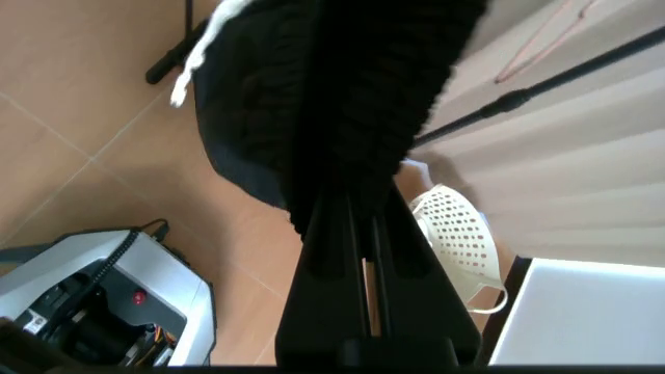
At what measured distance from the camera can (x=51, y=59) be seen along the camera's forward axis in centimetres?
106.9

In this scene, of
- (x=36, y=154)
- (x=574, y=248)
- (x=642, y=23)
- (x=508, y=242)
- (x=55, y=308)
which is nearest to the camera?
(x=642, y=23)

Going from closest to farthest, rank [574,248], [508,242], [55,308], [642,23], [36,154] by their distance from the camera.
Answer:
1. [642,23]
2. [55,308]
3. [36,154]
4. [574,248]
5. [508,242]

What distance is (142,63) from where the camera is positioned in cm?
117.8

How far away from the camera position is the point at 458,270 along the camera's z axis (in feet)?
4.30

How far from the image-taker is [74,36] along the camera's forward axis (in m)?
1.11

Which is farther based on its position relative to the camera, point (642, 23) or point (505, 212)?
point (505, 212)

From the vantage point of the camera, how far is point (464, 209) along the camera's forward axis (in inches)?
48.76

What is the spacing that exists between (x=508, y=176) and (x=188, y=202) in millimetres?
1163

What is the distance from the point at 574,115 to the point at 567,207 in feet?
1.43

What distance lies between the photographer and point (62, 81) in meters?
1.07

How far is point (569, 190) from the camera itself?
1.12 meters

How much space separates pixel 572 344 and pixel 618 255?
371 mm

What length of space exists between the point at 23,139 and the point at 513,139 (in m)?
1.53

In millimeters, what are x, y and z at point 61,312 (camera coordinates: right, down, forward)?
(-646, 290, 796)

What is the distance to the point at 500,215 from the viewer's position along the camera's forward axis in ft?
4.91

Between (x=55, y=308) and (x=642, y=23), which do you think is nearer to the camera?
(x=642, y=23)

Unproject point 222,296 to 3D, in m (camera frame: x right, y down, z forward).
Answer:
(-0.377, 0.368, 1.167)

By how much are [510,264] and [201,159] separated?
150.4 centimetres

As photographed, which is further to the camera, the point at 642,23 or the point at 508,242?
the point at 508,242

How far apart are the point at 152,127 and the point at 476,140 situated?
114.6cm

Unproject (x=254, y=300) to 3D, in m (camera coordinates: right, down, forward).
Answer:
(-0.277, 0.395, 1.205)

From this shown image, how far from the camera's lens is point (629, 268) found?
1.23 m
